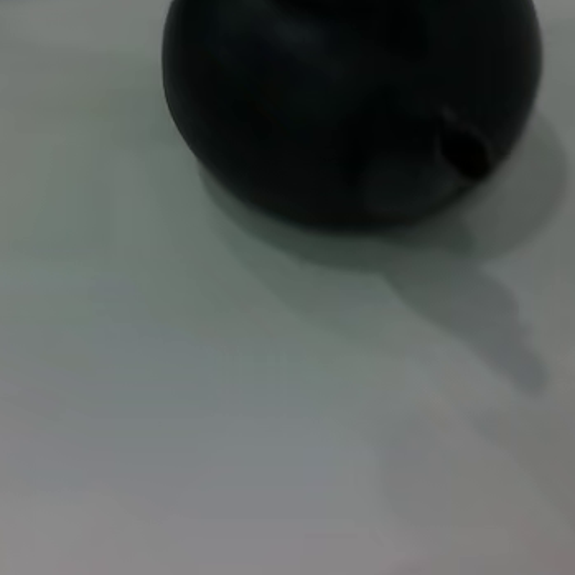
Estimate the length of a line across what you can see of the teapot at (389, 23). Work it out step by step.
True size ≈ 12.2 cm
Edge pixels: (165, 23), (537, 23)
Size in pixels = 537 − 165 = 372 px
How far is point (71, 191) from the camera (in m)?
0.37
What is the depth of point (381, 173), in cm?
29.8
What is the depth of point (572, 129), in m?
0.38
